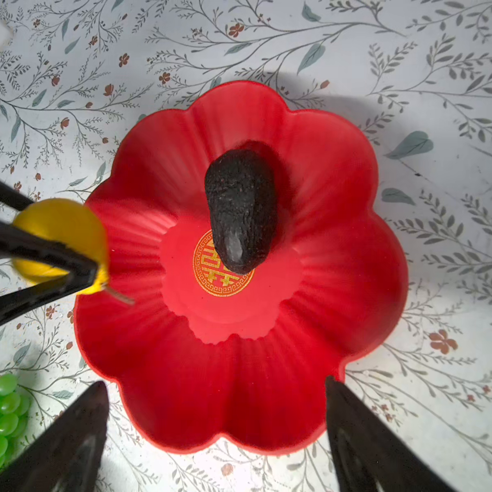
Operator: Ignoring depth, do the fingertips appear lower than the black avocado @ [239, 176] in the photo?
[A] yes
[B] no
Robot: [A]
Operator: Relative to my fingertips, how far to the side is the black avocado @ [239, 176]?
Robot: right: 17 millimeters
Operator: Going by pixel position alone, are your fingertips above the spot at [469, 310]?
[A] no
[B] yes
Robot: [A]
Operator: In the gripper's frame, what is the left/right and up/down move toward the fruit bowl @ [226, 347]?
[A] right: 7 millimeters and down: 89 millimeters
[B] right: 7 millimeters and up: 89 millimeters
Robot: [A]
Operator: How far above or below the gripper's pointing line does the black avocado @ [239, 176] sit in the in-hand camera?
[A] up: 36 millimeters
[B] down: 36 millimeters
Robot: [A]
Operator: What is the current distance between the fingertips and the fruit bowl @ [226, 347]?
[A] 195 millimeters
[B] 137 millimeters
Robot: [B]
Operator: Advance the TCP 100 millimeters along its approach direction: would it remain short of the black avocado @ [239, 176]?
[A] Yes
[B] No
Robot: [A]
